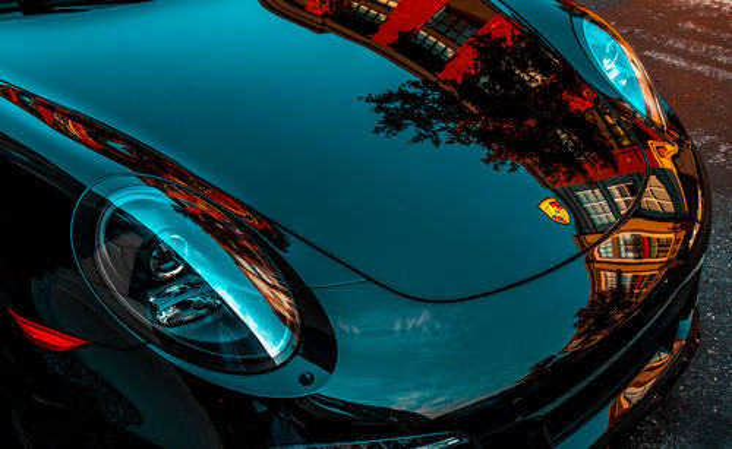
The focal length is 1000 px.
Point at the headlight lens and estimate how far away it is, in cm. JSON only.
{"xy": [185, 275], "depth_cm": 119.7}
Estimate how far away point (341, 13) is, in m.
1.627
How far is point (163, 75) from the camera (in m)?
1.442
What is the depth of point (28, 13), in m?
1.563
